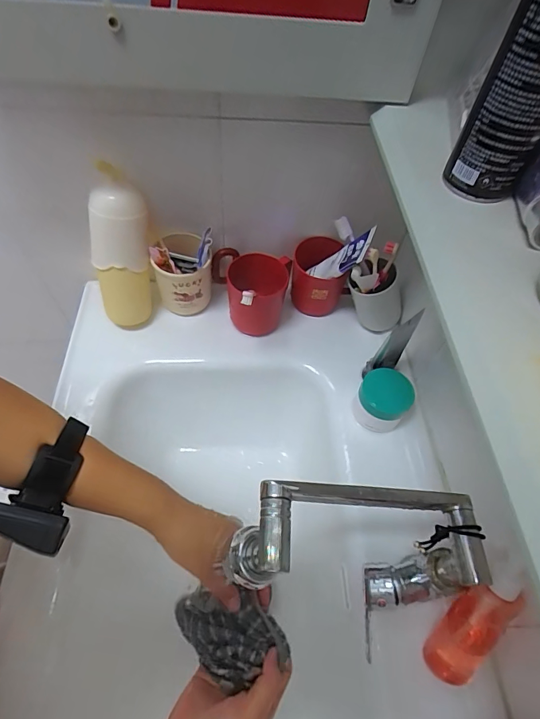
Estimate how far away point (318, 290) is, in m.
0.591
